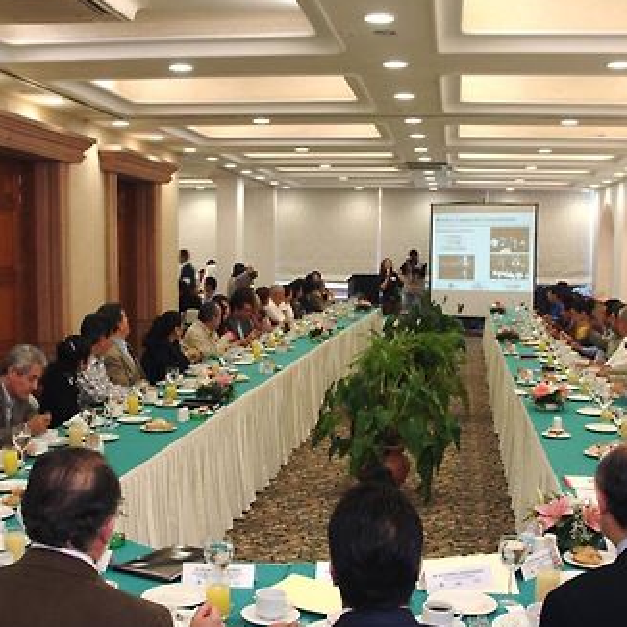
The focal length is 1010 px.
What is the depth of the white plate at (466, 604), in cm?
243.8
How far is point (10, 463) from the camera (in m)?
3.711
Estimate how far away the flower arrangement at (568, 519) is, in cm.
284.0
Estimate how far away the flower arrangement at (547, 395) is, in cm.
556.2
